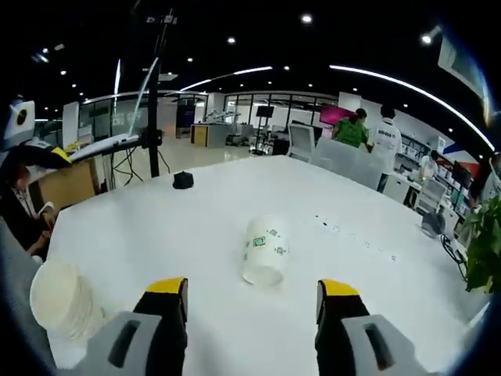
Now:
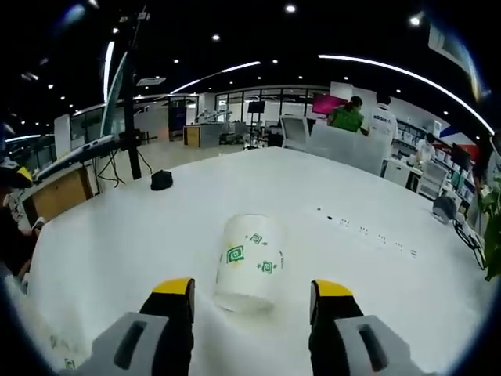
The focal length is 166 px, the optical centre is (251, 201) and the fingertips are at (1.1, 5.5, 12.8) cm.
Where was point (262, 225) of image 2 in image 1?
[277, 223]
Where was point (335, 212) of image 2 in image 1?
[331, 219]
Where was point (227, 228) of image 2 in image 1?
[251, 224]
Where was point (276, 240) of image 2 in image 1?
[286, 235]
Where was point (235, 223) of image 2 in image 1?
[259, 220]
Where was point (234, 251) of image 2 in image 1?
[258, 239]
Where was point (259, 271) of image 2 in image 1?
[276, 253]
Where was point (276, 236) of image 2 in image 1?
[286, 232]
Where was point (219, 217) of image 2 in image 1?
[237, 218]
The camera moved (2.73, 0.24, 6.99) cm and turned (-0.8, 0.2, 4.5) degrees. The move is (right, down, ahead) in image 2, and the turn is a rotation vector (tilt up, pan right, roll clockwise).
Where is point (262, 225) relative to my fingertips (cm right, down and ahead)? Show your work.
In image 1: (277, 223)
Lens distortion: small
Without the rotation = (277, 223) rotated by (0.8, -0.2, -4.5) degrees = (278, 219)
Parallax in x = 278 − 262 = 16 px
Pixels from centre = 278 − 251 = 27 px
Depth = (focal length × move right − pixels from centre × move ahead) ÷ parallax = (166 × 2.73 − 27 × 6.99) ÷ 16 = (453.18 − 188.73) ÷ 16 = 264.45 ÷ 16 = 16.5 cm
Right of the camera = (x − centre x) × depth ÷ focal length = (262 − 251) × 16.5 ÷ 166 = 1.1 cm
Down from the camera = (y − centre y) × depth ÷ focal length = (225 − 201) × 16.5 ÷ 166 = 2.4 cm
From the fingertips = (right, down, depth) − fingertips = (1.1, 2.4, 16.5) − (1.1, 5.5, 12.8) = (0.0, -3.1, 3.7) cm
If I closed now, would that point be between the fingertips? no
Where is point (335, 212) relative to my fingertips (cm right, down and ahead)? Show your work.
In image 1: (331, 219)
Lens distortion: small
Without the rotation = (331, 219) rotated by (0.8, -0.2, -4.5) degrees = (331, 210)
Parallax in x = 331 − 335 = -4 px, too small to triangulate
Depth ≈ 31.3 cm
Right of the camera ≈ 17.6 cm
Down from the camera ≈ 2.4 cm
From the fingertips = (right, down, depth) − fingertips = (17.6, 2.4, 31.3) − (1.1, 5.5, 12.8) = (16.5, -3.1, 18.5) cm
If I closed now, would that point be between the fingertips? no
